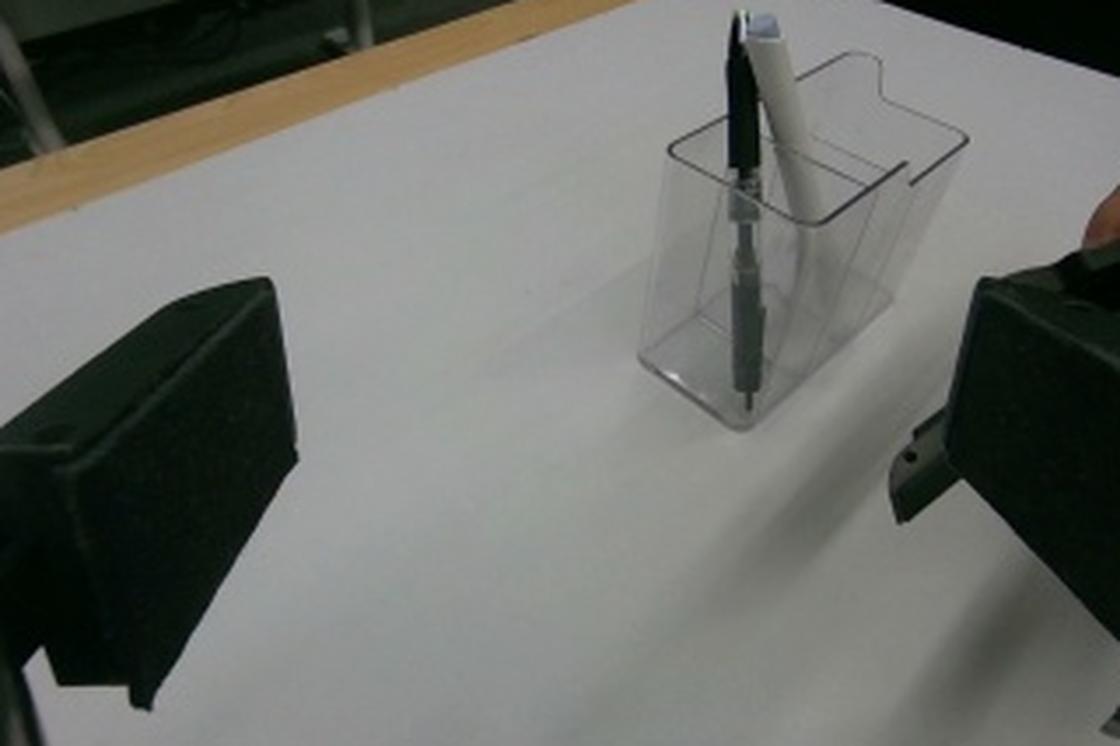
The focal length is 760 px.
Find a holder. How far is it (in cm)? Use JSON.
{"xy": [838, 239], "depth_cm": 25.3}
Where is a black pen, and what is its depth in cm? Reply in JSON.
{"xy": [743, 138], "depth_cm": 27.5}
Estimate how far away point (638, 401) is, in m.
0.318
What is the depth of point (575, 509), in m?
0.280
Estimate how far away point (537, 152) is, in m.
0.453
